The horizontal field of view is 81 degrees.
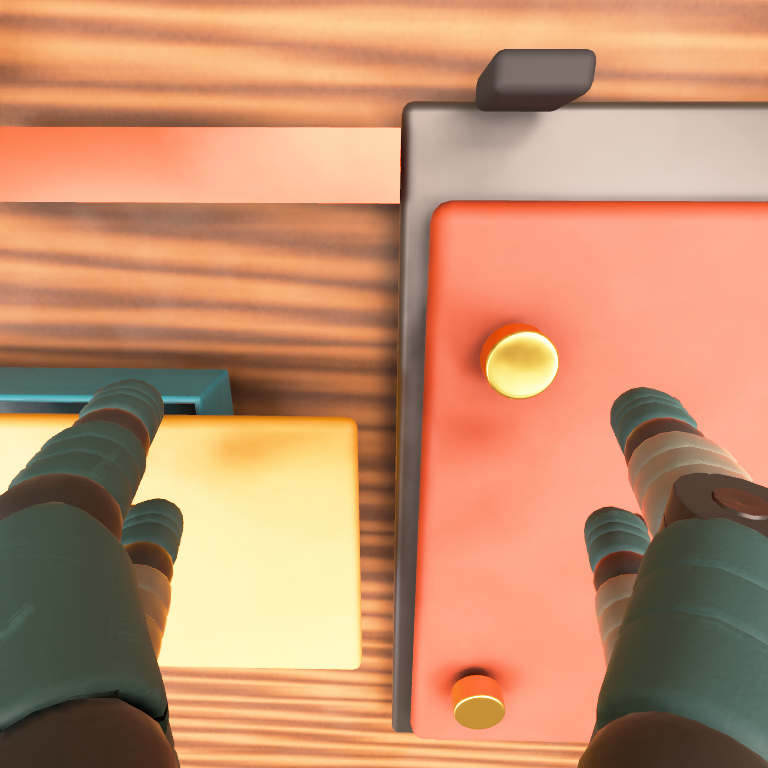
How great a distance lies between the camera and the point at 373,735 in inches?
11.40

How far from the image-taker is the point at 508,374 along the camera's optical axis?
14.7 cm

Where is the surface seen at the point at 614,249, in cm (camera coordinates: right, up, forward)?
(7.5, 4.4, 14.7)

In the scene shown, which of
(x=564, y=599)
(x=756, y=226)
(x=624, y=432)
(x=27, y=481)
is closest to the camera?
(x=27, y=481)

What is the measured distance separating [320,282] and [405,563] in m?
0.14

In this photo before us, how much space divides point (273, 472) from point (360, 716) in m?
0.22

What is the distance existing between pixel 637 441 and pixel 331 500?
10.3cm

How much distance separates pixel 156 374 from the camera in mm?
181

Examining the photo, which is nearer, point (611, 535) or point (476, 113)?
point (611, 535)

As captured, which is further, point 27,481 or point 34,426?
point 34,426

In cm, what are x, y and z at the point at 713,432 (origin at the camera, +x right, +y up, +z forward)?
(12.4, -1.8, 17.0)

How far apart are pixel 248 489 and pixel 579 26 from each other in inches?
7.58

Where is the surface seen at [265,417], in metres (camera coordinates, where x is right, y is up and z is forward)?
(-0.041, -0.011, 0.154)

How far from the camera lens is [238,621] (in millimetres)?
186

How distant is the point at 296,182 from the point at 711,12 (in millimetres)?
146

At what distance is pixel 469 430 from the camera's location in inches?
6.76

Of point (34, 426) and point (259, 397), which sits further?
point (259, 397)

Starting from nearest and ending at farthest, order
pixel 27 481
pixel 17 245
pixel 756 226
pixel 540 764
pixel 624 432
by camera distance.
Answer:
pixel 27 481
pixel 624 432
pixel 756 226
pixel 17 245
pixel 540 764

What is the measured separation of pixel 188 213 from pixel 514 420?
147 millimetres

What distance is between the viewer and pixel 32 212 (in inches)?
6.83

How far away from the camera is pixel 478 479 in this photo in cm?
18.0

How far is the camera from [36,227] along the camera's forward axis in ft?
0.58

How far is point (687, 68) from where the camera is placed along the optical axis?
0.15m
